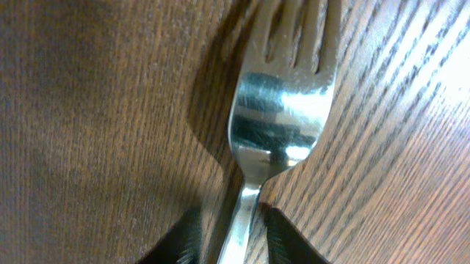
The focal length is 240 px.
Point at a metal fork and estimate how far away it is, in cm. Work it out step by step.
Pixel: (281, 105)
Opposite edges: (229, 121), (317, 139)
Apparent span = √((317 - 229)² + (139 - 121)²) = 90 px
Physical span ≈ 2.6 cm
Depth = focal length · physical span / apparent span = 240 · 2.6 / 90 = 6.9 cm
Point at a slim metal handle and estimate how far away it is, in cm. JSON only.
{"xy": [236, 242], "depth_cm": 9.4}
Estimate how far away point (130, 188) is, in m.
0.091
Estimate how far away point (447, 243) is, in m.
0.104
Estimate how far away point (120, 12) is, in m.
0.071
